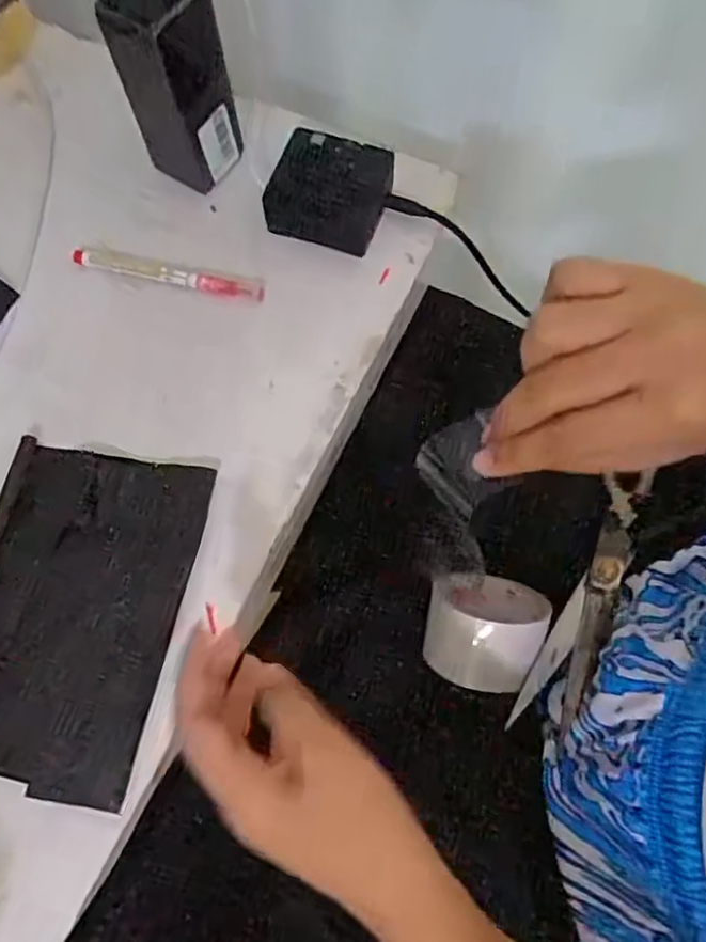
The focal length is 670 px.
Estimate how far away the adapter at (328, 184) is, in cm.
47.7
